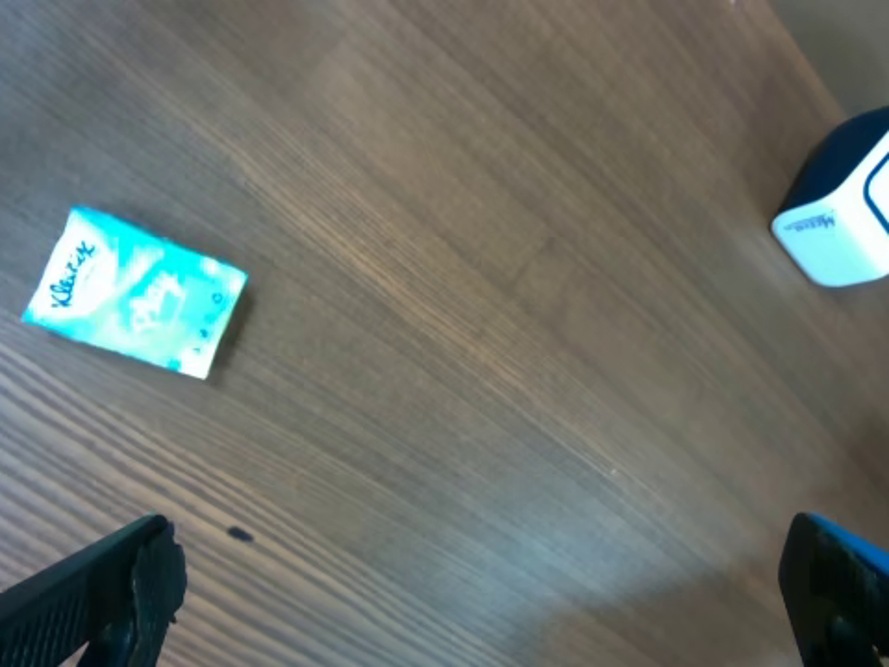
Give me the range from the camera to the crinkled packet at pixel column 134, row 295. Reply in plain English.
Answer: It's about 25.1 cm away.
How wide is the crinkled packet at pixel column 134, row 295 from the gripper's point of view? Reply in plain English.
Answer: Approximately 5.0 cm.
